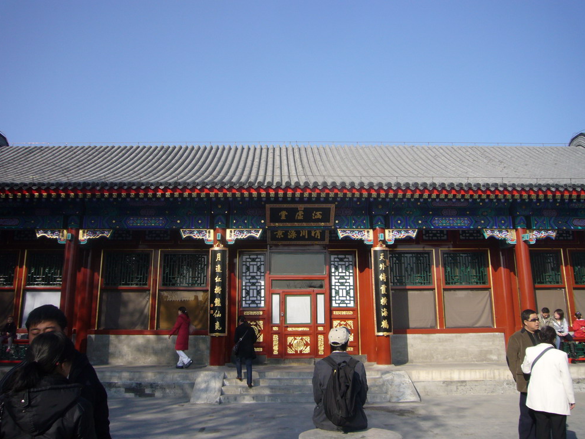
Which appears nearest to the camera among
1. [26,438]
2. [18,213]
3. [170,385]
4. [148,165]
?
[26,438]

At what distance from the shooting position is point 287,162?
12601 mm

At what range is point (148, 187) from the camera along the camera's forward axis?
8549mm

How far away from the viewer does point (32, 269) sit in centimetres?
1025

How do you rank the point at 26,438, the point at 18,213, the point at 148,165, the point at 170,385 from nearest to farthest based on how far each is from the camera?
the point at 26,438 < the point at 170,385 < the point at 18,213 < the point at 148,165

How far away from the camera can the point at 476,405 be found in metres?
7.43

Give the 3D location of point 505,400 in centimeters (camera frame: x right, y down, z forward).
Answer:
(360, 306, 779)

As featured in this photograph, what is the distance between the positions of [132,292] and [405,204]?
20.3 ft

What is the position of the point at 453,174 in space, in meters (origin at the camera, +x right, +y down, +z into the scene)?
(3.92, -1.10, 11.20)

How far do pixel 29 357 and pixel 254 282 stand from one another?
8.05 metres

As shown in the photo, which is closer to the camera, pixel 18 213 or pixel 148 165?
pixel 18 213

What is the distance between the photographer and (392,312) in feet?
32.5

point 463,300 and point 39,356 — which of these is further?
point 463,300

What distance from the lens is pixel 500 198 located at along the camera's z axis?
8888mm

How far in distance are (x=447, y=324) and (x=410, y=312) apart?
85 cm

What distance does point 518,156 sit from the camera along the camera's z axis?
531 inches

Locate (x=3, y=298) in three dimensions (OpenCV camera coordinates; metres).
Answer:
(-6.43, 1.76, 10.15)

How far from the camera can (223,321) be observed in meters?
8.90

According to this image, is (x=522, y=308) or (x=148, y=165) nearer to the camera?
(x=522, y=308)

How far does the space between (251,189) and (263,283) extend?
252 cm

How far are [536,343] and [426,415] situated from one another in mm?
2845

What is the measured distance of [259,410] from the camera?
707 centimetres

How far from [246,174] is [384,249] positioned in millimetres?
3887
